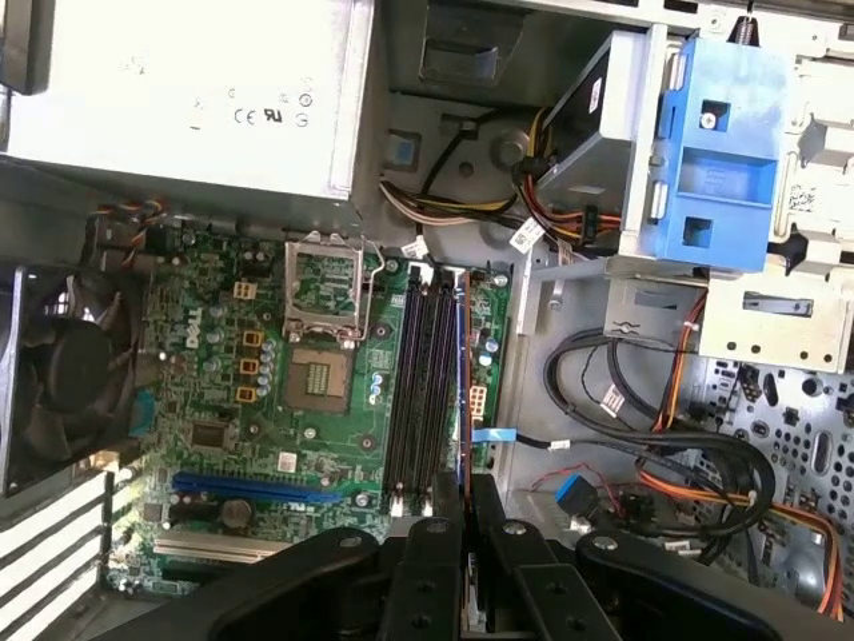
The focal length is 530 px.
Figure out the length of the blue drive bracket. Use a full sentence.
The true length of the blue drive bracket, not its pixel size, is 8.1 centimeters.

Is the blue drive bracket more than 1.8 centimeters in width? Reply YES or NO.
YES

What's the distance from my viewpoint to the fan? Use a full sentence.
The fan sits 23.2 centimeters from the camera.

